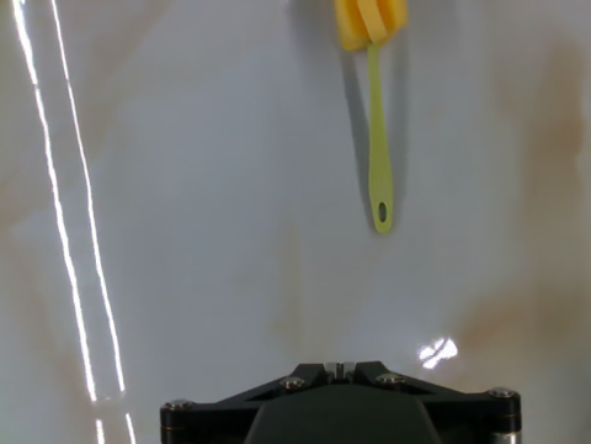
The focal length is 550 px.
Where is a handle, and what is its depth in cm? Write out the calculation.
Location: (382, 201)
Endpoints: (380, 75), (380, 232)
Apparent size = 232 - 75 = 157 px
Actual size ≈ 11.3 cm
Depth = focal length · actual size / apparent size = 550 · 11.3 / 157 = 39.6 cm
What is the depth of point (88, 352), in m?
0.407
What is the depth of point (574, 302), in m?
0.398
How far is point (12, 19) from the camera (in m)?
0.409
